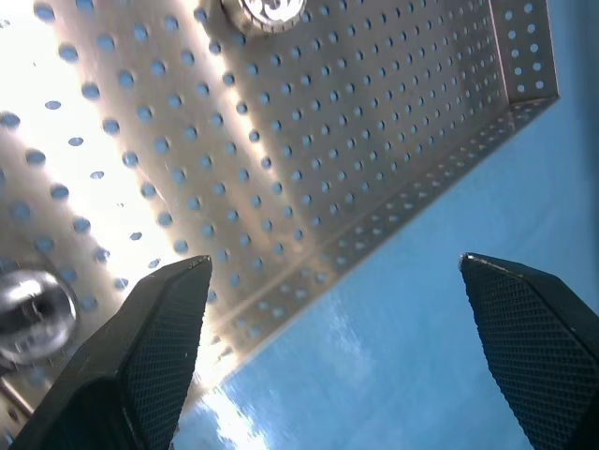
Along the camera's viewing axis, the spot at <192, 301> is 0.09 m out.
When the spot at <466, 23> and the spot at <302, 107> are compared by camera distance, the farther is the spot at <466, 23>.
From the spot at <314, 419> to the spot at <232, 264> it is 0.12 m.
The spot at <174, 205> lies at roughly 0.19 m from the camera.
For the spot at <232, 264> versus the spot at <18, 104>, closer to the camera is the spot at <18, 104>.
The spot at <314, 419> is at a depth of 0.25 m.
